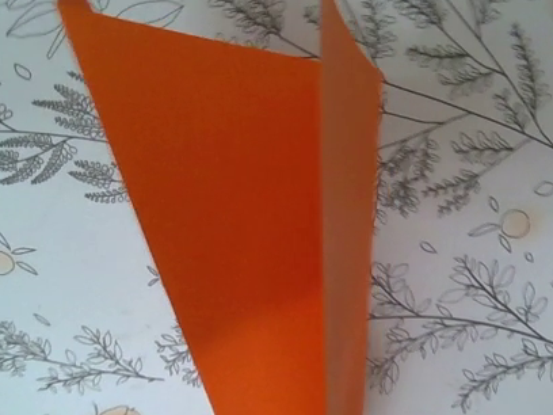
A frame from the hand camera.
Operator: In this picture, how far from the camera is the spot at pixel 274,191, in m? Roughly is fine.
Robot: 0.15
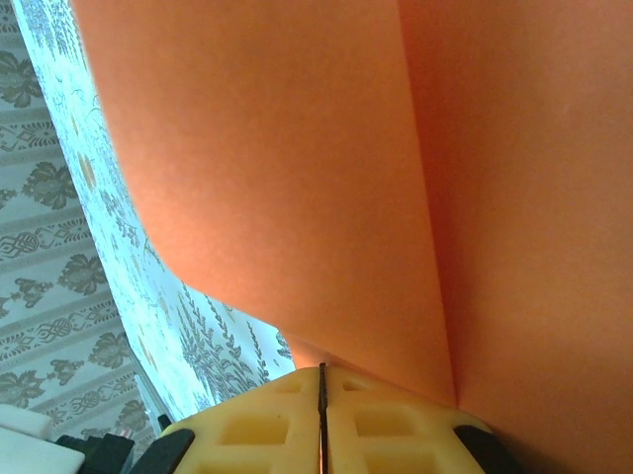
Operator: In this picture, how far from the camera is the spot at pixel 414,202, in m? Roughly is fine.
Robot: 0.06
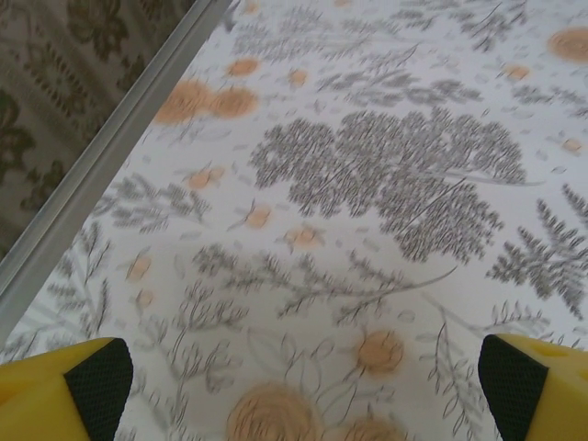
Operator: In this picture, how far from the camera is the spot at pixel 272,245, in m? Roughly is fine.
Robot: 0.19
